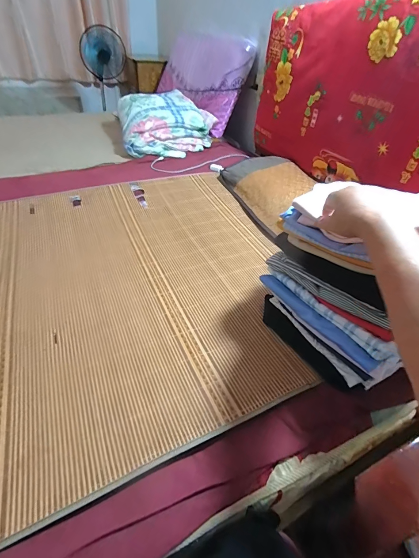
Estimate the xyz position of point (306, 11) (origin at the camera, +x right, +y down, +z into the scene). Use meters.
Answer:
(0.332, -0.916, 0.989)

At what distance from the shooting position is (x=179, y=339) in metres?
0.62

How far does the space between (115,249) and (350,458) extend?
29.49 inches

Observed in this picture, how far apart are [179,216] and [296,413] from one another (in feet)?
2.40

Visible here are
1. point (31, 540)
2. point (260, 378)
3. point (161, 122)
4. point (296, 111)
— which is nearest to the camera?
point (31, 540)

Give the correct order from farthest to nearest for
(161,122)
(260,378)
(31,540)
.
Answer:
(161,122) → (260,378) → (31,540)

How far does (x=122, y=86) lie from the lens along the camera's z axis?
226.2 centimetres

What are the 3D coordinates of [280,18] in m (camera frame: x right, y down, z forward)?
(0.266, -0.974, 1.079)

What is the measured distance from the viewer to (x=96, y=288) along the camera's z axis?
2.392 feet

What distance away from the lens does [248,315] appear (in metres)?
0.68

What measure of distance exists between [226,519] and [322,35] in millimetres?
1301

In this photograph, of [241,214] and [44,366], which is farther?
[241,214]

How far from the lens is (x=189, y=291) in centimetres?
73.8

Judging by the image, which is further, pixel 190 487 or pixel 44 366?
pixel 44 366

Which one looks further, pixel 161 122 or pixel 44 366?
pixel 161 122

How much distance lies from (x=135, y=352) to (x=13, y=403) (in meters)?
0.22

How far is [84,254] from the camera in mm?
845

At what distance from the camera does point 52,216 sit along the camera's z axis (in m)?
0.95

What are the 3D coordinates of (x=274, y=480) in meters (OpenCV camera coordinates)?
(0.100, 0.310, 0.444)

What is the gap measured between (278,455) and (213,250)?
567 millimetres

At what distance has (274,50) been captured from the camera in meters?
1.13

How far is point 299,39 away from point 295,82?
0.13 meters

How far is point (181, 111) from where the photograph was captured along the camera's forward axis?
1350mm
